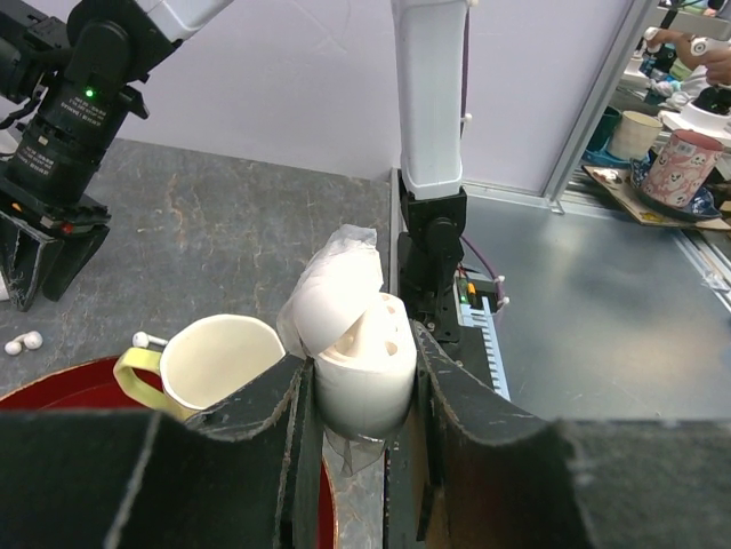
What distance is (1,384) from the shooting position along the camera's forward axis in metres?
0.39

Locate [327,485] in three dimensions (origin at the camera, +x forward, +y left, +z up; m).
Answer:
(0.339, 0.034, -0.159)

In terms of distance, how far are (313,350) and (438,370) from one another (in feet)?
0.10

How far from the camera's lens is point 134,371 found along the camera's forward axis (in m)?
0.35

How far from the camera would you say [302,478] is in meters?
0.08

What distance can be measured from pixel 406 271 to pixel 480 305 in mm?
106

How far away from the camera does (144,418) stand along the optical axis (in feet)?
0.11

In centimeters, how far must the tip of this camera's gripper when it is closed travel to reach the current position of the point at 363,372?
5.4

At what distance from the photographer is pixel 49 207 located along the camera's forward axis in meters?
0.37

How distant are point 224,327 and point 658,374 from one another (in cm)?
49.1

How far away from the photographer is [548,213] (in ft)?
2.55

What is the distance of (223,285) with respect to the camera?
0.52 m

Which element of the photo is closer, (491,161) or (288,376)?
(288,376)

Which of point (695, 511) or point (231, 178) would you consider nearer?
point (695, 511)

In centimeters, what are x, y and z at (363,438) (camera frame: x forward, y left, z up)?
(10.4, 0.2, -3.8)

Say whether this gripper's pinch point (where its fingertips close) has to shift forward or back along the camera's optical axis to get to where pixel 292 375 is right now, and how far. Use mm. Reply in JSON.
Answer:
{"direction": "back", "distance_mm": 51}

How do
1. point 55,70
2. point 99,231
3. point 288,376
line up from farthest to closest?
1. point 99,231
2. point 55,70
3. point 288,376

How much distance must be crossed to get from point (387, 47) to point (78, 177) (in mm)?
487

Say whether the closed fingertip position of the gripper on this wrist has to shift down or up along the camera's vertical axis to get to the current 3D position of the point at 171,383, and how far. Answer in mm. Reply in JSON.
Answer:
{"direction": "down", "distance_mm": 51}

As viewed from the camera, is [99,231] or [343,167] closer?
[99,231]

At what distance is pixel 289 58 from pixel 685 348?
694mm

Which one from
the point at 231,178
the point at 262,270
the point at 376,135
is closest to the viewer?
the point at 262,270

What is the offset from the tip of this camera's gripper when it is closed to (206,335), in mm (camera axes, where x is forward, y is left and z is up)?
(177, 120, -25)

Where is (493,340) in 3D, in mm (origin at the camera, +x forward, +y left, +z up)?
(522, -142, -75)

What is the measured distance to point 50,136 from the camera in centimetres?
35.5

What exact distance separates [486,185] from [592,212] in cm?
19.8

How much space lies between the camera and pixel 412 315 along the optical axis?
0.52 metres
